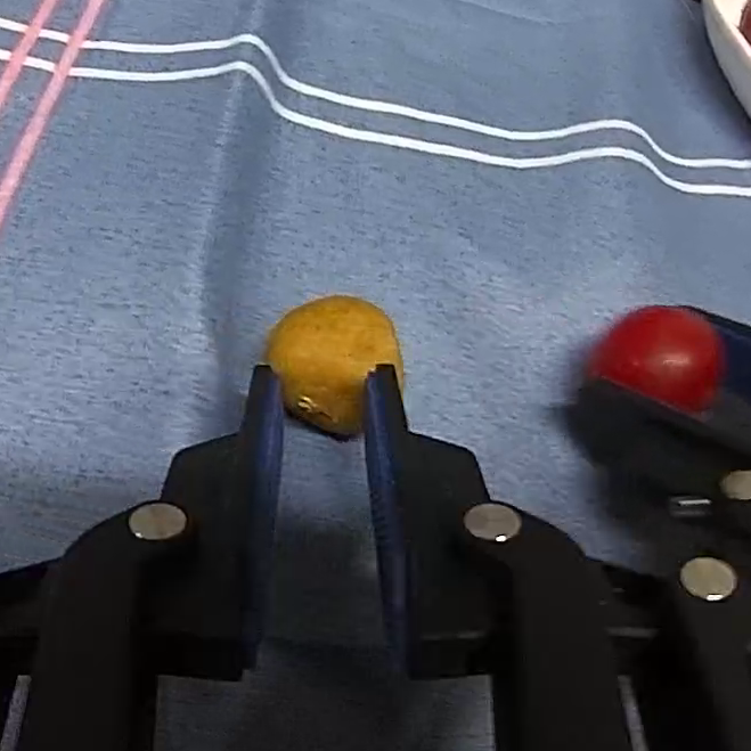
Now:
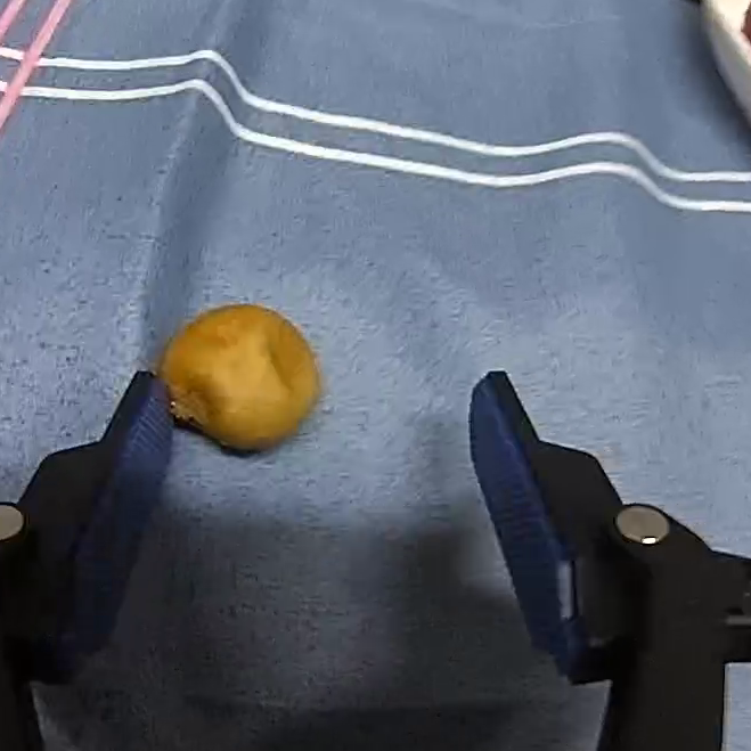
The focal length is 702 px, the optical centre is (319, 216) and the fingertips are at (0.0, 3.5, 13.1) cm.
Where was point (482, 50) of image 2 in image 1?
[499, 41]
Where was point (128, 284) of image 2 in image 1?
[189, 246]
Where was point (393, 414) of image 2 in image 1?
[431, 374]
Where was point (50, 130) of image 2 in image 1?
[101, 108]
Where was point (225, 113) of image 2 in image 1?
[268, 93]
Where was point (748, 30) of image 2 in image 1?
[744, 26]
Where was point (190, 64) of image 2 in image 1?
[233, 47]
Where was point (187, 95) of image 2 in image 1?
[232, 75]
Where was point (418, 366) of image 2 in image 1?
[450, 332]
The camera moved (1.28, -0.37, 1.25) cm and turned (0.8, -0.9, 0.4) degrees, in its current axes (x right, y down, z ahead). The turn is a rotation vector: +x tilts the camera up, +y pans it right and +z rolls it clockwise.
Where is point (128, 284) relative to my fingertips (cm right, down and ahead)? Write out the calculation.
Same point in image 1: (189, 246)
Lens distortion: small
Corrected for the turn = (189, 246) rotated by (-0.8, 0.9, -0.4) degrees = (201, 257)
Disparity in x = 201 - 128 = 73 px
Pixels from centre = 201 - 319 = -118 px
Depth = (focal length · move right - pixels from centre · move ahead) / disparity = (702 · 1.28 - (-118) · 1.25) / 73 = (898.56 - (-147.5)) / 73 = 1046.06 / 73 = 14.3 cm
Right of the camera = (x - centre x) · depth / focal length = (128 - 319) · 14.3 / 702 = -3.9 cm
Down from the camera = (y - centre y) · depth / focal length = (284 - 216) · 14.3 / 702 = 1.4 cm
Offset = (right, down, depth) - fingertips = (-3.9, 1.4, 14.3) - (0.0, 3.5, 13.1) = (-3.9, -2.1, 1.2) cm
Between the fingers? no
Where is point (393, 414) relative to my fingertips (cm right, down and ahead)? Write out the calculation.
Same point in image 1: (431, 374)
Lens distortion: small
Corrected for the turn = (431, 374) rotated by (-0.8, 0.9, -0.4) degrees = (444, 384)
Disparity in x = 444 - 393 = 51 px
Pixels from centre = 444 - 319 = 125 px
Depth = (focal length · move right - pixels from centre · move ahead) / disparity = (702 · 1.28 - 125 · 1.25) / 51 = (898.56 - 156.25) / 51 = 742.31 / 51 = 14.6 cm
Right of the camera = (x - centre x) · depth / focal length = (393 - 319) · 14.6 / 702 = 1.5 cm
Down from the camera = (y - centre y) · depth / focal length = (414 - 216) · 14.6 / 702 = 4.1 cm
Offset = (right, down, depth) - fingertips = (1.5, 4.1, 14.6) - (0.0, 3.5, 13.1) = (1.5, 0.6, 1.5) cm
Between the fingers? maybe
